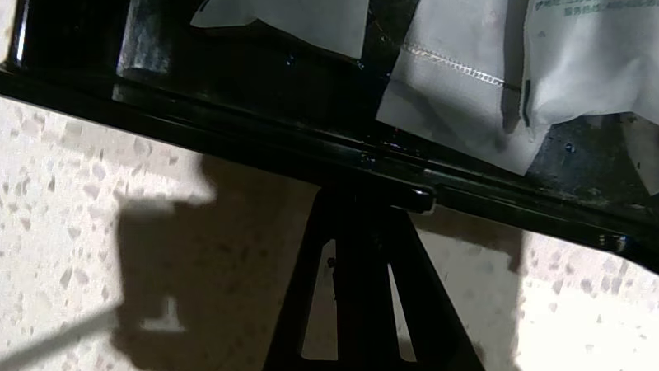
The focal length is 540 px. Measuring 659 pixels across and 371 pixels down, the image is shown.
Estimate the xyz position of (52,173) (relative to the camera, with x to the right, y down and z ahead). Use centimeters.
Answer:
(-8.0, -0.3, 15.1)

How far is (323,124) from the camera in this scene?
0.453ft

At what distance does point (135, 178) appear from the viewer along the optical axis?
150 mm

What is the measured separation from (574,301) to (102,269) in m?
0.138

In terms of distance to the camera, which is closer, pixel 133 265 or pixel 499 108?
pixel 499 108

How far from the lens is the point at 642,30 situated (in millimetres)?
103

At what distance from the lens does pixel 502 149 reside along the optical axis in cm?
13.4

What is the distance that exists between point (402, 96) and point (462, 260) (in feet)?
0.169

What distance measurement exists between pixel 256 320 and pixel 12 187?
81mm

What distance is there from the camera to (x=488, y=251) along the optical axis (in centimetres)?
15.1

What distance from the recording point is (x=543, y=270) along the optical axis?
152mm

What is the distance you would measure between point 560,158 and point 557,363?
63mm

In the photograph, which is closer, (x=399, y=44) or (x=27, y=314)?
(x=399, y=44)

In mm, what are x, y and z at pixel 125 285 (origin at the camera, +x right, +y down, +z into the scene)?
(-61, 30, 155)

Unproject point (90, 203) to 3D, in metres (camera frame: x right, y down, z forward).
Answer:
(-0.070, 0.005, 0.152)

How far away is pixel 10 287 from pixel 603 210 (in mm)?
170

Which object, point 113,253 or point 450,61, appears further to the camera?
point 113,253

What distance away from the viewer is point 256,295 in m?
0.154

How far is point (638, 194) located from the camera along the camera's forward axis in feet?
0.448

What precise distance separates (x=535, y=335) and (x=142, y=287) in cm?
11.6

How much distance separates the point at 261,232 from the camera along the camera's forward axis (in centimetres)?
15.1
